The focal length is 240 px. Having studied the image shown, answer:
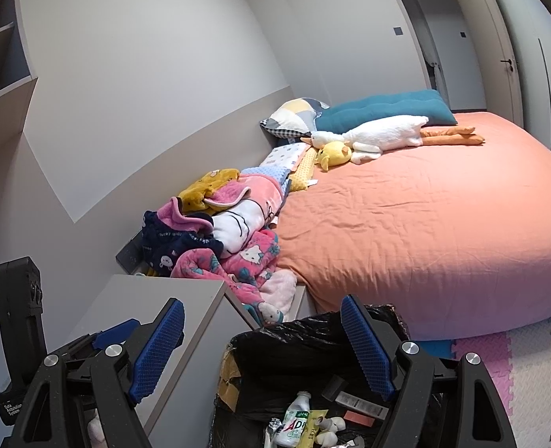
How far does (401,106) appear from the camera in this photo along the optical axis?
1353 mm

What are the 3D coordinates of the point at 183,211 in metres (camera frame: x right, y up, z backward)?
(-0.314, 0.044, -0.791)

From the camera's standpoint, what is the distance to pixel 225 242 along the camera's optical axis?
0.761 meters

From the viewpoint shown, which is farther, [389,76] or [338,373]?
[389,76]

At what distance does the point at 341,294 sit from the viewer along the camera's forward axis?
29.43 inches

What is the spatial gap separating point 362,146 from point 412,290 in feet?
3.048

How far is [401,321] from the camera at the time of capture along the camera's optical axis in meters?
0.316

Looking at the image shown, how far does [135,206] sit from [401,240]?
0.929 m

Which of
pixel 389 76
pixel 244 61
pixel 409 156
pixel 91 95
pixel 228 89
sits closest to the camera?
pixel 91 95

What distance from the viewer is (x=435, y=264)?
0.607m

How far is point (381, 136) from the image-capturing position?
123.4 cm

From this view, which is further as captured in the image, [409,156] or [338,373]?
[409,156]

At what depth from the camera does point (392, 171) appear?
3.512ft

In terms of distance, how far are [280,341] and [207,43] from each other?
169.9 centimetres

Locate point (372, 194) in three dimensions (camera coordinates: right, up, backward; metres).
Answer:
(0.416, 0.129, -0.980)

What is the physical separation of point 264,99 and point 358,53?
128.3cm

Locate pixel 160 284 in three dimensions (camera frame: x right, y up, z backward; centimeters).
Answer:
(-26.6, -13.8, -50.8)

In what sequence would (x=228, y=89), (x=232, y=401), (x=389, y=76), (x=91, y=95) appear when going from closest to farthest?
(x=232, y=401) < (x=91, y=95) < (x=228, y=89) < (x=389, y=76)

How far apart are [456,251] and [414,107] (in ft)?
3.825

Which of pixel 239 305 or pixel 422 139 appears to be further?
pixel 422 139

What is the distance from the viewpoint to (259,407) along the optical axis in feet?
1.333

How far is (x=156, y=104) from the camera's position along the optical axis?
0.880m

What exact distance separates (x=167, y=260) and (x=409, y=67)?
281.0 centimetres
